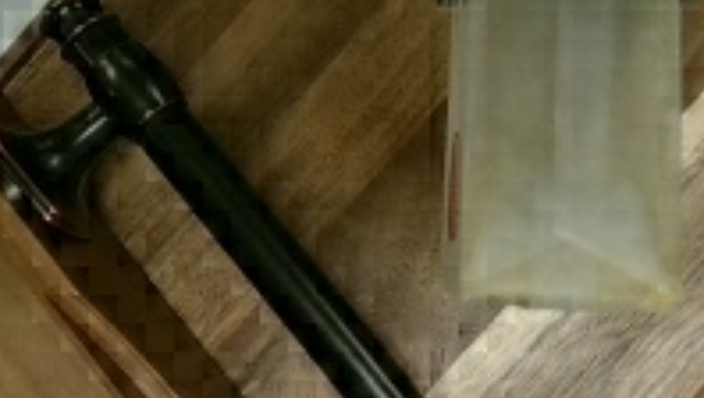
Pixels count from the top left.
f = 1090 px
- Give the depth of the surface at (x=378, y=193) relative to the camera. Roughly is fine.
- I'd say 43 cm.
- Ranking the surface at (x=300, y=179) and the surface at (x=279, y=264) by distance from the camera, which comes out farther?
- The farther one is the surface at (x=300, y=179).
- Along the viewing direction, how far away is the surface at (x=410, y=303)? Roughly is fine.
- About 43 cm from the camera.
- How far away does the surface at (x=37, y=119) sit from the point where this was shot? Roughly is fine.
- 45 cm from the camera.
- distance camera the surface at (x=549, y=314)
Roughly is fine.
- 42 cm.
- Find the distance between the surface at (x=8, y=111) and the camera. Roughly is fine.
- Estimated at 44 cm.
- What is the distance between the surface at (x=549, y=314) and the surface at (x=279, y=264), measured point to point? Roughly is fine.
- It comes to 11 cm.
